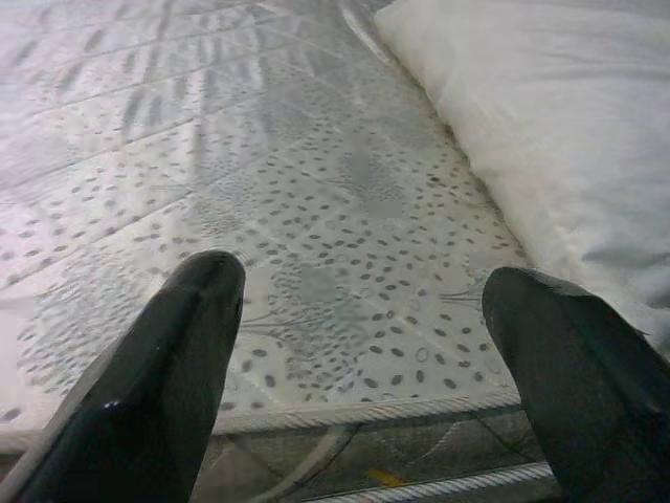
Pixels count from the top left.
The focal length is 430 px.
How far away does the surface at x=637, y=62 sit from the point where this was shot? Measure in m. Roughly 0.340 m.
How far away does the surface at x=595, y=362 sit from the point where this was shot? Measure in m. Roughly 0.065 m.
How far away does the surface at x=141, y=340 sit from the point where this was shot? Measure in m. Roughly 0.066 m.
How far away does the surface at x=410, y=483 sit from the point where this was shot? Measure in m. Roughly 0.285 m.
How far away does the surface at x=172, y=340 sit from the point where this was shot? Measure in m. Roughly 0.066 m.
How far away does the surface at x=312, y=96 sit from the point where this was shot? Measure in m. Roughly 0.551 m.
